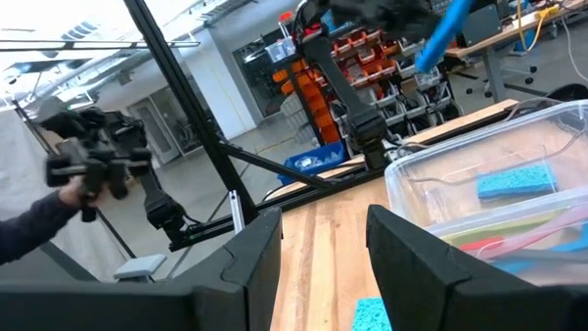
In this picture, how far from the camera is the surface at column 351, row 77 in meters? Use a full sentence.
The scene depth at the surface at column 351, row 77 is 2.21 m.
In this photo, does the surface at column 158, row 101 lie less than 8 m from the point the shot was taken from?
Yes
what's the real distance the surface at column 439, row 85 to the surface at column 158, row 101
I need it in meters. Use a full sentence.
The estimated distance from the surface at column 158, row 101 to the surface at column 439, row 85 is 4.30 m.
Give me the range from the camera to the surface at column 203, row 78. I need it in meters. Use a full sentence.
The surface at column 203, row 78 lies at roughly 5.29 m from the camera.
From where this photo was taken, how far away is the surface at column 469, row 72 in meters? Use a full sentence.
The surface at column 469, row 72 sits 3.70 m from the camera.
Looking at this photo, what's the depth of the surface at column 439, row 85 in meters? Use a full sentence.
The distance between the camera and the surface at column 439, row 85 comes out to 2.14 m.
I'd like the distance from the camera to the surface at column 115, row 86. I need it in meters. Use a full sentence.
The scene depth at the surface at column 115, row 86 is 4.93 m.
